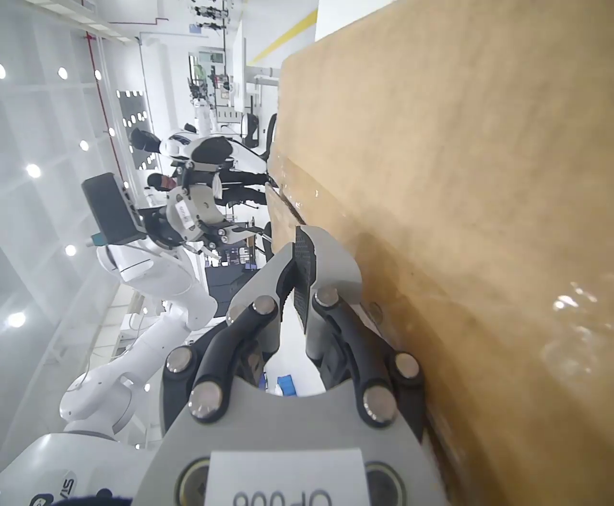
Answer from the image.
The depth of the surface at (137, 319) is 5.00 m.
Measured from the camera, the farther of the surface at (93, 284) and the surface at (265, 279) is the surface at (93, 284).
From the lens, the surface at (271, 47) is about 2.91 m away.
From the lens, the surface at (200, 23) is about 5.05 m away.
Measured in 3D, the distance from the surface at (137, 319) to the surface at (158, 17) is 6.95 m.
